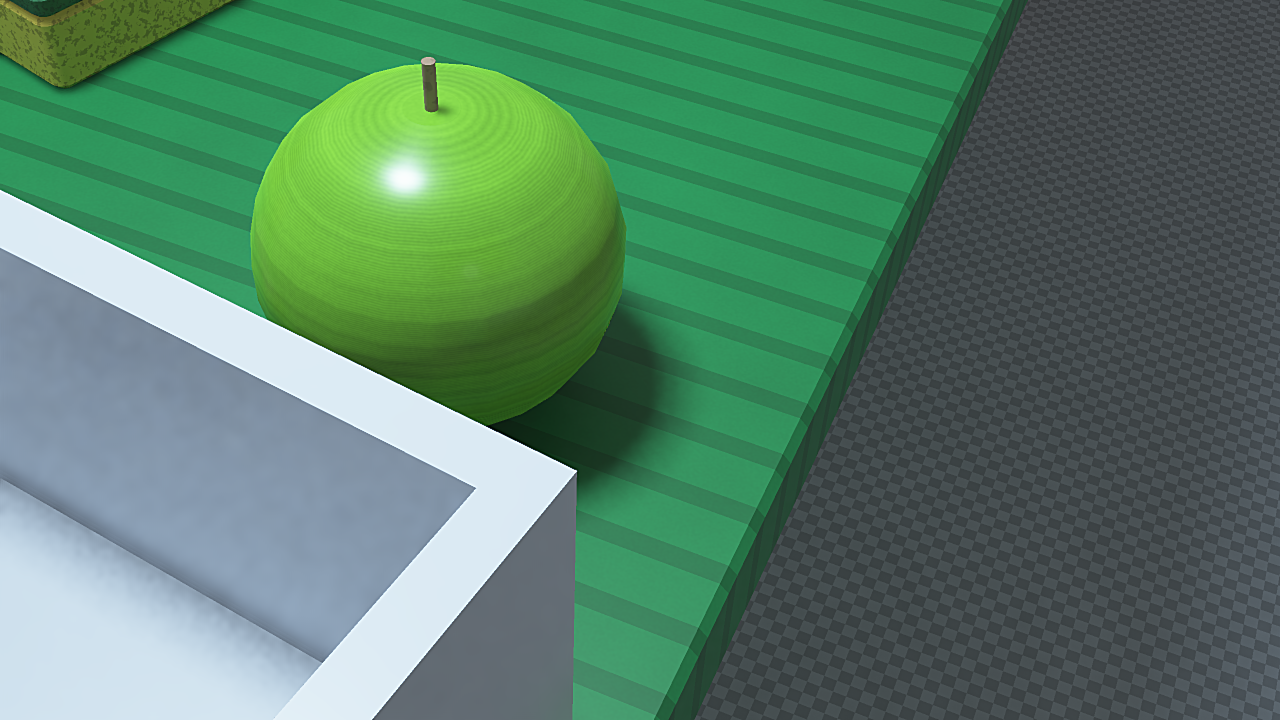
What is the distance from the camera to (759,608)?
1.206 meters

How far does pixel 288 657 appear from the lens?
264 mm

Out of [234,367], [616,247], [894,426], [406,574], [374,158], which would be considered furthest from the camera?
[894,426]

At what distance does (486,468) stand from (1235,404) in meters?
1.317

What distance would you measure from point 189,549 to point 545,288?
0.078m

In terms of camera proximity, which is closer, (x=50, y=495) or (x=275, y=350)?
(x=275, y=350)

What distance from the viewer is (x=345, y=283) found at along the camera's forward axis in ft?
0.862

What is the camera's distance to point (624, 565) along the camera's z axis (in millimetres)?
285

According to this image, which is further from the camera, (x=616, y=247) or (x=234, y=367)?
(x=616, y=247)

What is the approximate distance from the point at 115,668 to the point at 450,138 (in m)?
0.110

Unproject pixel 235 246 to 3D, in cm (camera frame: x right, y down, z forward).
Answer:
(-9.3, -2.6, 34.3)

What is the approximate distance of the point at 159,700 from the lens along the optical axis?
0.257 meters

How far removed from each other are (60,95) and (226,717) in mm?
195

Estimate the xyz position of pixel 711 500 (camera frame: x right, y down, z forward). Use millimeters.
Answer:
(14, 28, 297)

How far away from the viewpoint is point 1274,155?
165.9 centimetres

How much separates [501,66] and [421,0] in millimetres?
39

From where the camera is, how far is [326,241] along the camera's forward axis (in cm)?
26.3

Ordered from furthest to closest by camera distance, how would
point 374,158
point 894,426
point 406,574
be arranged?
point 894,426
point 374,158
point 406,574

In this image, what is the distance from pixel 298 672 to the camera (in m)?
0.262

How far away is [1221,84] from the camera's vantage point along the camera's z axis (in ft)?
5.744

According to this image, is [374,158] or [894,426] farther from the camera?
[894,426]

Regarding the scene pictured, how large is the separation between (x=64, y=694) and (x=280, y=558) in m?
0.048

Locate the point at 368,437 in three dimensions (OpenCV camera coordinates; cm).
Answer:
(-3.8, 1.1, 20.7)
